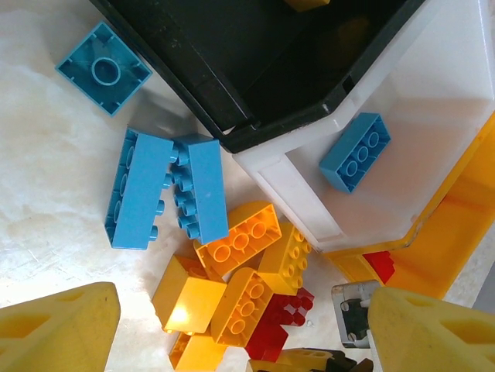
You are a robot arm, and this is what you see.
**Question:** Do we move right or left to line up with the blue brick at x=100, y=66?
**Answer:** left

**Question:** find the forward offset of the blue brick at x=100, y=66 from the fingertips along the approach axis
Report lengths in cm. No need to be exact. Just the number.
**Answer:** 9

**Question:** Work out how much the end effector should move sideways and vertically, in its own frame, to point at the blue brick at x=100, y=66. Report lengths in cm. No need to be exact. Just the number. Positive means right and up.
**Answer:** -7, 6

